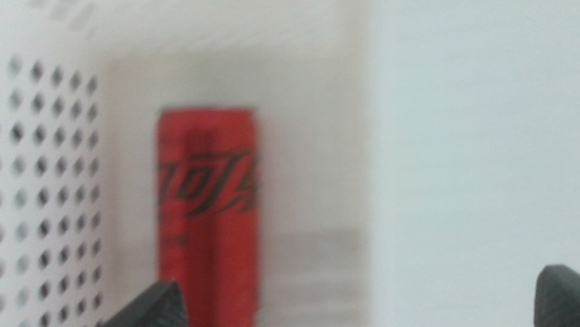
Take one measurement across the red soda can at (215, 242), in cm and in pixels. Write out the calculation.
Real size ≈ 4.8 cm
Edges: (158, 244), (257, 242)
Apparent size = √((257 - 158)² + (244 - 242)²) = 99 px
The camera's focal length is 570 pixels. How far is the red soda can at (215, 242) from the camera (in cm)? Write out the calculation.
Depth = focal length · real size / apparent size = 570 · 4.8 / 99 = 27.6 cm
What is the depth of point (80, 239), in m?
0.31
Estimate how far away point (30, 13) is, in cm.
28.0
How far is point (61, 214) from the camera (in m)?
0.30
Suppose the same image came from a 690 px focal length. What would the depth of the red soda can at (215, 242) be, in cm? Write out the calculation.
Depth = focal length · real size / apparent size = 690 · 4.8 / 99 = 33.5 cm
